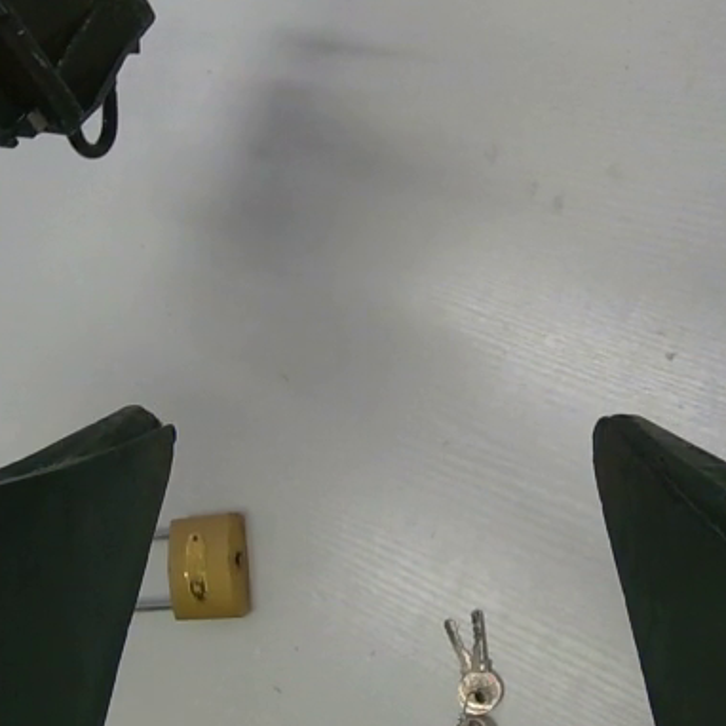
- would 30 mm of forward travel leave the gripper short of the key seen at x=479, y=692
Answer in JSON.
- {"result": false}
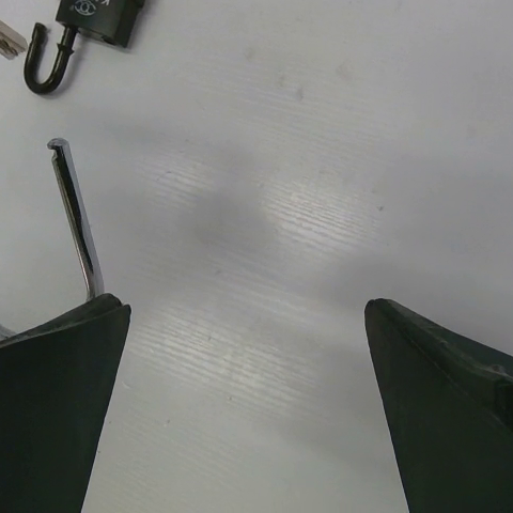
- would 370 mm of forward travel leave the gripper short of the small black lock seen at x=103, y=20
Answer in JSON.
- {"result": false}
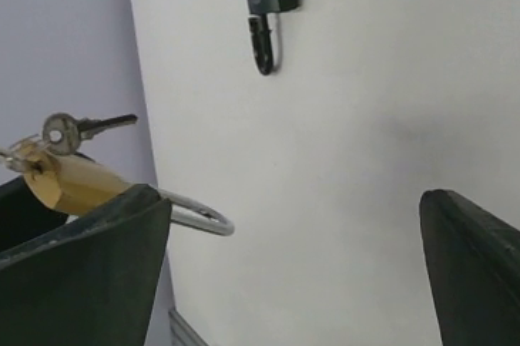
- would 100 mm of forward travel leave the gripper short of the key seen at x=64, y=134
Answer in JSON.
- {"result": false}
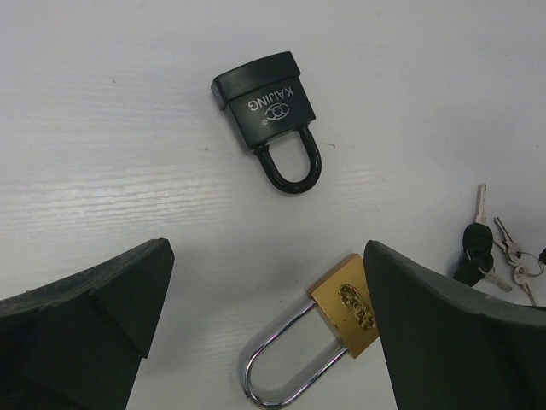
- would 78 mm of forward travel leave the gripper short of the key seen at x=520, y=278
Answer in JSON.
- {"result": false}
